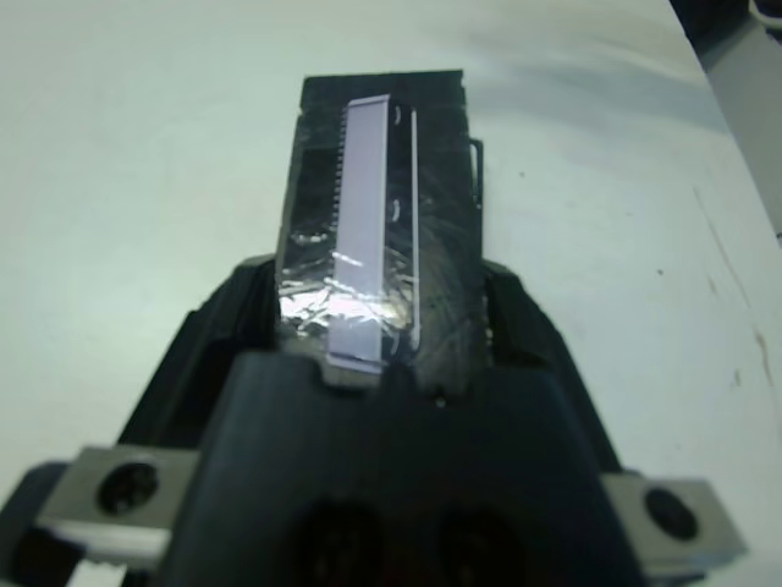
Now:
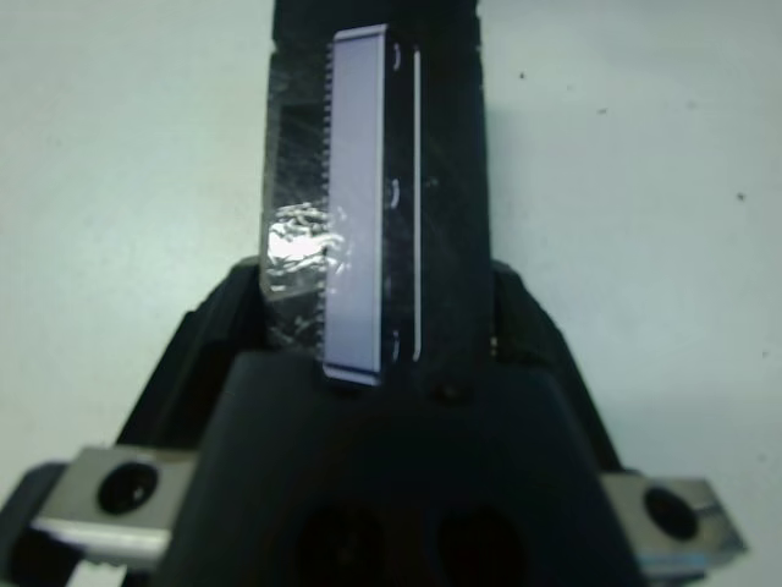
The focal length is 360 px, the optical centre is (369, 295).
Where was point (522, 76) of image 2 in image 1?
[524, 175]
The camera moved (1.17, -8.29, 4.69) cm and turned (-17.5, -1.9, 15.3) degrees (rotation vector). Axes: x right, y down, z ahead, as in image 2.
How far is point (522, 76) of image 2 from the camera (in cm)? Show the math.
Match in image 1: (524, 175)
Lens distortion: small
With the camera's turn undone = (524, 175) rotated by (17.5, 1.9, -15.3) degrees = (508, -18)
Disparity in y = -18 − 76 = -94 px
Pixels from centre = -18 − 295 = -313 px
Depth = (focal length × move down − pixels from centre × move ahead) ÷ disparity = (360 × (-8.29) − (-313) × 4.69) ÷ (-94) = (-2984.4 − (-1467.97)) ÷ (-94) = -1516.43 ÷ (-94) = 16.1 cm
